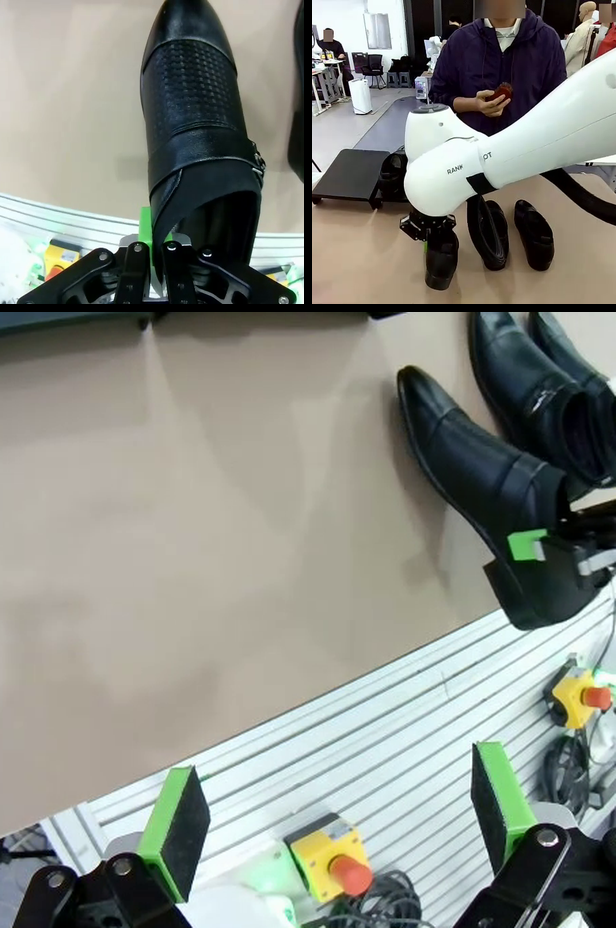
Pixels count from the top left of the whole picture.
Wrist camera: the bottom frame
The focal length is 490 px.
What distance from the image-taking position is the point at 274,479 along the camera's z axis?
39.1cm

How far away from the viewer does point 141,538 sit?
346mm

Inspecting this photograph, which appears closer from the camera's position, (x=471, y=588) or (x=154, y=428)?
(x=154, y=428)

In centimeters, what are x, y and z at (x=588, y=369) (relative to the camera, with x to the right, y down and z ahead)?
(35.0, -32.0, 49.5)

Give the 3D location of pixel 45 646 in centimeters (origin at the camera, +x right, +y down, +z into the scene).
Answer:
(-18.7, 1.8, 31.6)

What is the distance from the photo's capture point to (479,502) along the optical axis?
0.392m

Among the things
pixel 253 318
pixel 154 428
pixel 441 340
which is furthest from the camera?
pixel 441 340

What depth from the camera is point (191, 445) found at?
0.359 m

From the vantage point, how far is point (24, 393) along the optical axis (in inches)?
11.72

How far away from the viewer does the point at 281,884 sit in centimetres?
54.0

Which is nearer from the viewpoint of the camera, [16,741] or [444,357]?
[16,741]

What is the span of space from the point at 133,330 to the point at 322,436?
18.7cm

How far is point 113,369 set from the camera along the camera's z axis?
0.327 meters

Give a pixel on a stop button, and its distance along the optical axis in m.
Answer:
(336,869), 0.498 m

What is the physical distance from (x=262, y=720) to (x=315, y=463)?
219mm

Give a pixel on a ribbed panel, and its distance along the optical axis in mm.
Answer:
[410, 729], 630 mm

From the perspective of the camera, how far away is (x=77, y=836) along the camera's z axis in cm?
44.6

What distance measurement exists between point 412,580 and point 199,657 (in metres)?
0.210

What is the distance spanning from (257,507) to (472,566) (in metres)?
0.239
